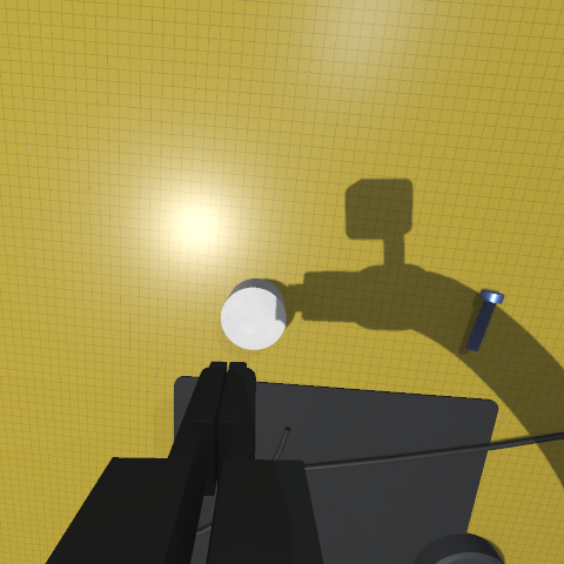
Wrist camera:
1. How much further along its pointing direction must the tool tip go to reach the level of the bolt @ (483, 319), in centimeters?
Something like 13.0 cm.
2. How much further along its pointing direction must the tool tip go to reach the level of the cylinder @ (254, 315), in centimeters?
Something like 11.3 cm.
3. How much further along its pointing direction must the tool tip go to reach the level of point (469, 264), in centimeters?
Something like 14.0 cm.
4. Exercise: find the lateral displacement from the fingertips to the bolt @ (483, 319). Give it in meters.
My estimate is 0.204 m to the right.
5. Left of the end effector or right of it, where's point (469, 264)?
Easy: right.
